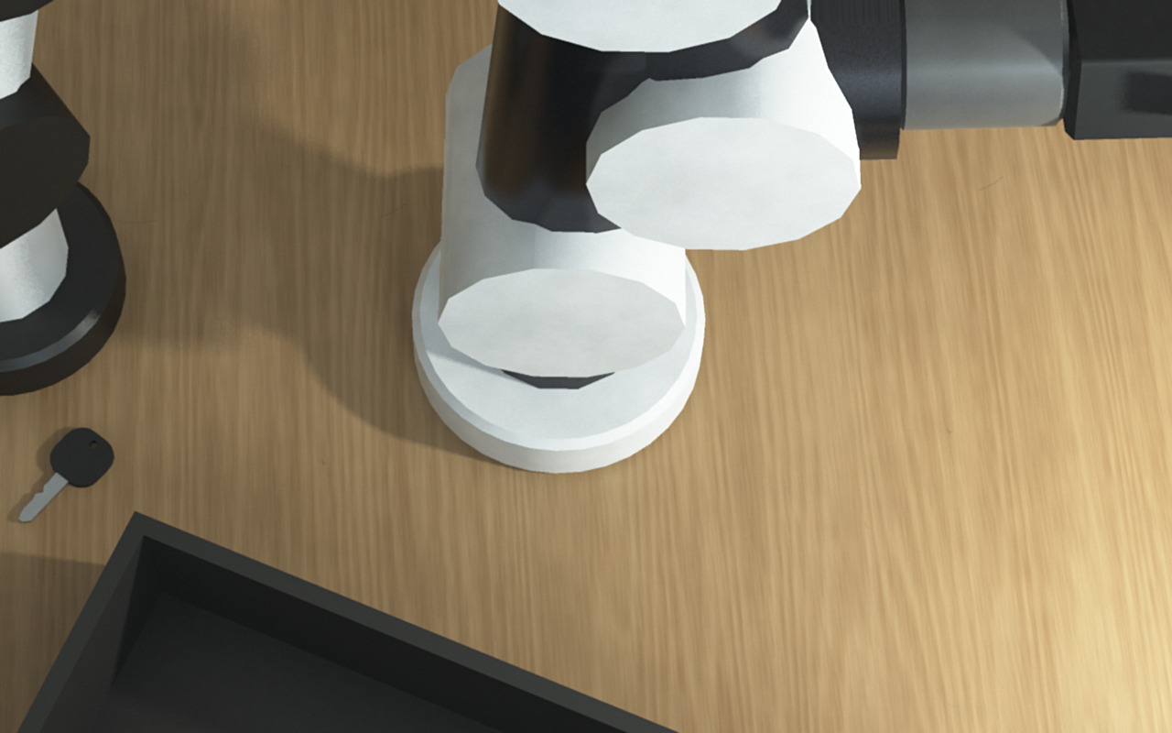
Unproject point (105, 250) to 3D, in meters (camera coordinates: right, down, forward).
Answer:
(-0.234, -0.056, 1.317)

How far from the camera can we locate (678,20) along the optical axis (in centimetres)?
96.7

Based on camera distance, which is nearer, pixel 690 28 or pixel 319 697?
pixel 690 28

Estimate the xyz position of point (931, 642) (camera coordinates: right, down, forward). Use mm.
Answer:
(164, 131, 1279)

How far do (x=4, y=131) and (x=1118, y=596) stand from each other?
0.563 metres

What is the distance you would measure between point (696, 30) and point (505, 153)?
0.552 feet

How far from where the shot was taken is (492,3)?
4.677ft

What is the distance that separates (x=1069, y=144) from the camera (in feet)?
4.589

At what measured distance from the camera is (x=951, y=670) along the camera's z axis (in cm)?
127.3

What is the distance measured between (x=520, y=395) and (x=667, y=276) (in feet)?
0.483

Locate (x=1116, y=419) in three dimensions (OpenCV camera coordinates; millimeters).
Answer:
(261, 26, 1332)

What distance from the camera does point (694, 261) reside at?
1.363 m

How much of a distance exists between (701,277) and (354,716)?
286 mm

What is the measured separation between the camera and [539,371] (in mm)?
1233

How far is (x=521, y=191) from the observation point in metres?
1.132

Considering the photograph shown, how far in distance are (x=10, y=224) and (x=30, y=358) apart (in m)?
0.113

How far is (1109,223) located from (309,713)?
476mm

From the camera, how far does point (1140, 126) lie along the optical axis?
1077 mm

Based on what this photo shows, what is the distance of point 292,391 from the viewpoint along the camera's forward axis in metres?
1.325

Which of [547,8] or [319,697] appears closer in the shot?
[547,8]

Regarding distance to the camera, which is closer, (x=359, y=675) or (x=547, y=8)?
(x=547, y=8)
